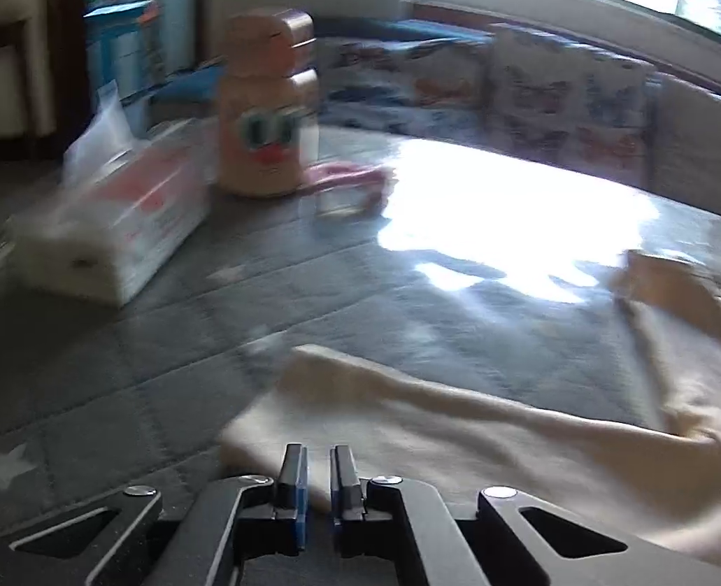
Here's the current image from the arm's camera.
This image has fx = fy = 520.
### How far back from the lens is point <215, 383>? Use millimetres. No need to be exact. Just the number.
250

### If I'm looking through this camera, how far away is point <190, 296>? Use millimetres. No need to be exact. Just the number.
307

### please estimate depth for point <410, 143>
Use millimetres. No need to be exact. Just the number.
598

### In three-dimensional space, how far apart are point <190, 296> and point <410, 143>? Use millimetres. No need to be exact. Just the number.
379

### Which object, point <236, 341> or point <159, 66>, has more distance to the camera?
point <159, 66>

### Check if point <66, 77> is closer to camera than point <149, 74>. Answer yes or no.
Yes.

